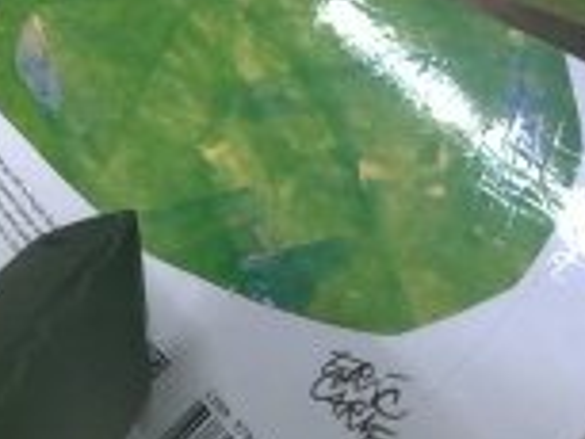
The spot at (36, 421) is how far from the camera (metres)?
0.067 meters from the camera.
please estimate depth for the spot at (365, 43)
(in metres)
Depth: 0.103 meters.
How distant is the spot at (36, 421) from the spot at (575, 13) (metres)?
Just about 0.072 meters.
Work out how far the spot at (342, 173) is from the camera's viewpoint. (in metres)
It's about 0.097 meters away.
Depth of the spot at (521, 334) from the viewer (metres)?
Somewhere near 0.083 meters.
Between the spot at (365, 43) and the spot at (342, 173), what's the distance (metres)?
My estimate is 0.018 meters.
